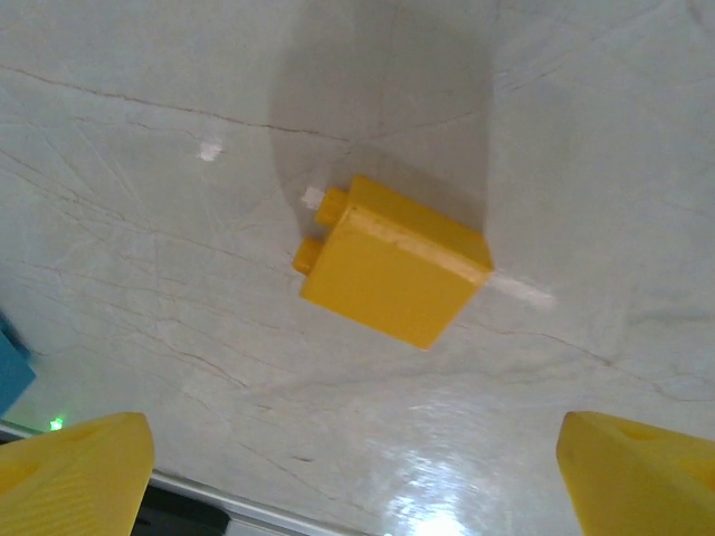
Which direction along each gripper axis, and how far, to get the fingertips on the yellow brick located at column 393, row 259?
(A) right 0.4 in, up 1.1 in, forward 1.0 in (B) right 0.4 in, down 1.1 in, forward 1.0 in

A

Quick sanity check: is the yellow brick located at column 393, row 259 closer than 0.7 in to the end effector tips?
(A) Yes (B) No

B

